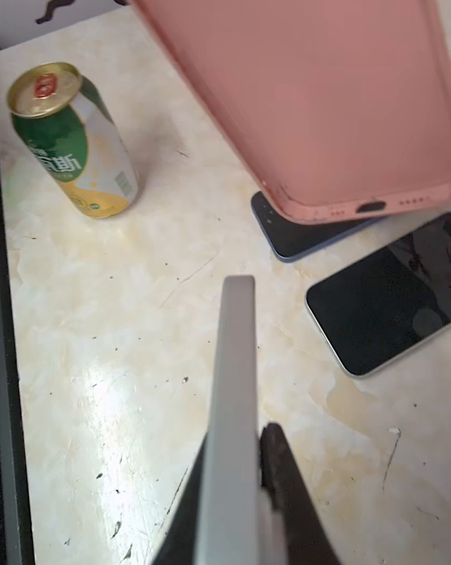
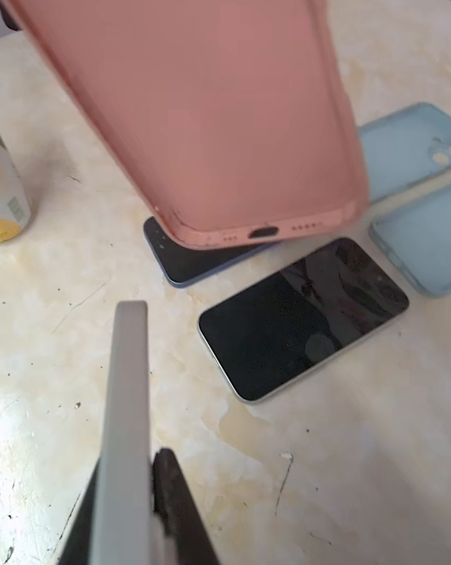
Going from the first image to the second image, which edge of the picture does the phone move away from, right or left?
Right.
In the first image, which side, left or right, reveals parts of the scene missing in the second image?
Left.
